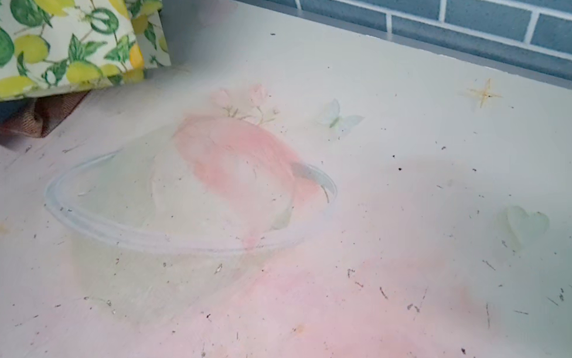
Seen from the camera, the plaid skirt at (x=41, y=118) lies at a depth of 459 millimeters.
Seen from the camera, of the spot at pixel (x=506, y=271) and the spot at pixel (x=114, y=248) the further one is the spot at pixel (x=114, y=248).
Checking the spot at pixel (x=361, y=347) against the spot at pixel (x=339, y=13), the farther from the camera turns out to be the spot at pixel (x=339, y=13).
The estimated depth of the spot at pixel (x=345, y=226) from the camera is 331 millimeters.
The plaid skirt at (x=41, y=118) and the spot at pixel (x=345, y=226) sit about 329 millimeters from each other.
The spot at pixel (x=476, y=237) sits 296 millimeters from the camera.
